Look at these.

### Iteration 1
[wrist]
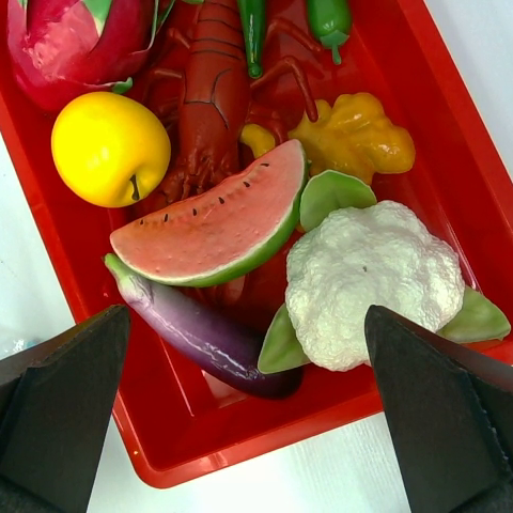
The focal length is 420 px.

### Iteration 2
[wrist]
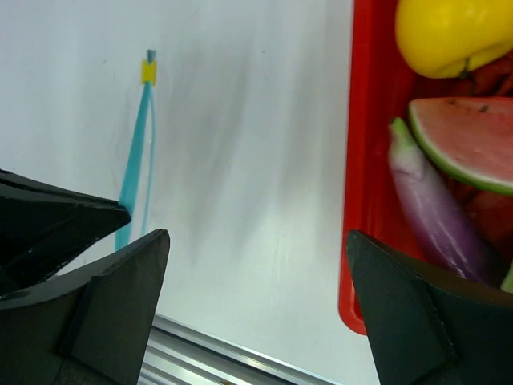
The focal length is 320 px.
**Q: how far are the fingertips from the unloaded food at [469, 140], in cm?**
About 16.0 centimetres

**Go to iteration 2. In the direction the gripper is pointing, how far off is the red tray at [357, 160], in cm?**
About 8.6 centimetres

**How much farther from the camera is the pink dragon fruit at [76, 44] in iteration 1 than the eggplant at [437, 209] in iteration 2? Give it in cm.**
5.5 centimetres

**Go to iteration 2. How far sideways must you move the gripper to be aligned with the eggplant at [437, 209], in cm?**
13.2 centimetres to the right

